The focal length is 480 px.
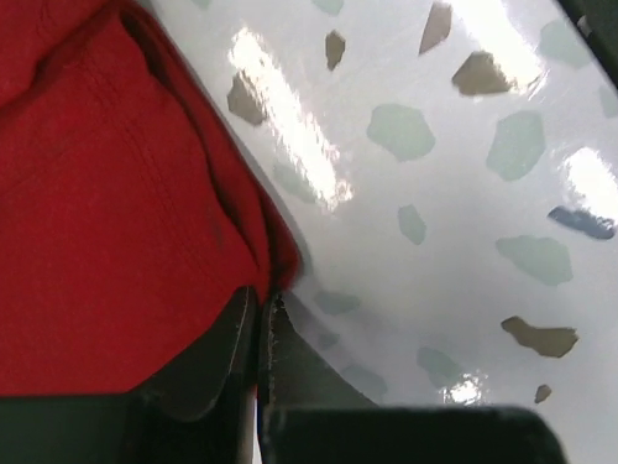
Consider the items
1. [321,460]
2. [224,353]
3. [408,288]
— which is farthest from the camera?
[408,288]

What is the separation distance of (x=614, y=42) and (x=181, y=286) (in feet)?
0.457

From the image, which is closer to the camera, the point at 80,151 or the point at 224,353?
the point at 224,353

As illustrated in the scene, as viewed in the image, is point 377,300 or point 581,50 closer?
point 581,50

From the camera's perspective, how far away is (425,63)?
13.2 cm

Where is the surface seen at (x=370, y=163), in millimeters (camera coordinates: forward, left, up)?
(141, -18, 20)

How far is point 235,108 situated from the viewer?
148 millimetres

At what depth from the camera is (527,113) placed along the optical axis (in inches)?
5.05

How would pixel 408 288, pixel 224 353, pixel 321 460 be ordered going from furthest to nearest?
pixel 408 288, pixel 224 353, pixel 321 460

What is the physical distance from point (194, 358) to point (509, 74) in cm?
10.6

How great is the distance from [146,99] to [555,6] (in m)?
0.117

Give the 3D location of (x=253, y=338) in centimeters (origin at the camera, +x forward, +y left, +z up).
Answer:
(11.0, 1.3, -2.4)

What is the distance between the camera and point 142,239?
0.156m

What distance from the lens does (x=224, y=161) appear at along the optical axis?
14.8cm

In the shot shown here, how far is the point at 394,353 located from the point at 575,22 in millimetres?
102

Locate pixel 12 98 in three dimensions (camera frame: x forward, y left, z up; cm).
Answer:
(15.2, 9.7, 4.4)

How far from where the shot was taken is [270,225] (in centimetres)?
15.0

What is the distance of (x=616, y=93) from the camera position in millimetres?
122

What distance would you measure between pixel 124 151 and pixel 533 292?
0.424ft

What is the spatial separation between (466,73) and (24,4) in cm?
13.6

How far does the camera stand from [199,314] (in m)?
0.159

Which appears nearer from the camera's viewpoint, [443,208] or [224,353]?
[224,353]

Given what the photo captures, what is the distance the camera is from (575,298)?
13.4 cm
